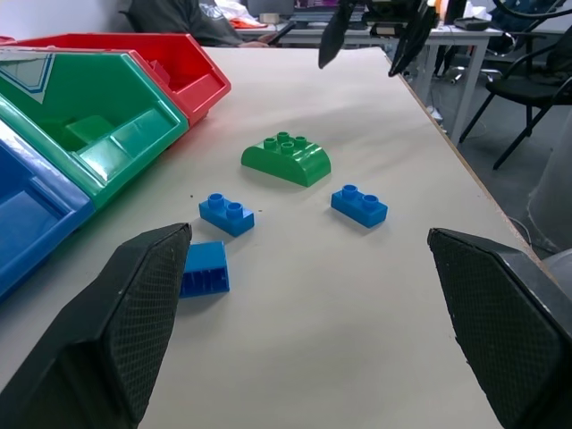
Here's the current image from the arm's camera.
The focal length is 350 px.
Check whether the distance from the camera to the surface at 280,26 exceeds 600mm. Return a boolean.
True
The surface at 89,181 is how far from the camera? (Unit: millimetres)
Around 181mm.
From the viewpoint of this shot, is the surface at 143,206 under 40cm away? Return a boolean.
True
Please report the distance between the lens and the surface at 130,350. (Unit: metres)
Around 0.063m.
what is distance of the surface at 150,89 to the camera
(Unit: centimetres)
Around 26.3cm.
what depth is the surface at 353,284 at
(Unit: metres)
Around 0.171m.
